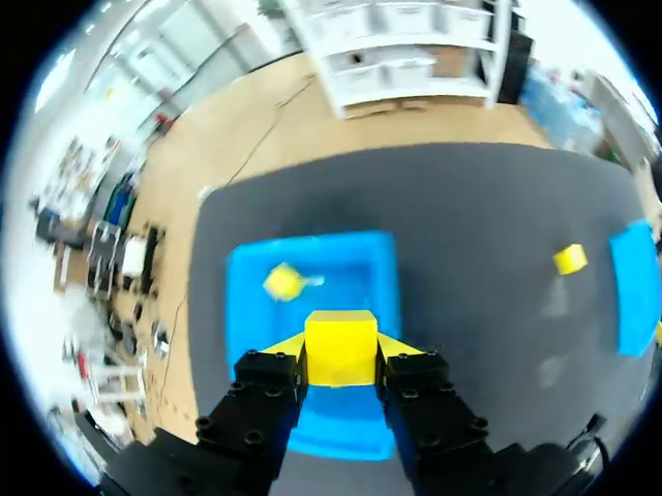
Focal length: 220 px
Range to pixel (x=486, y=103)? No need to be exact.
Answer:
1011 mm
Find a yellow cube. Give the pixel, then the depth in mm.
Answer:
(x=340, y=348), 97 mm
what is distance of pixel (x=380, y=436) to the camera
No need to be exact.
Answer:
196 mm
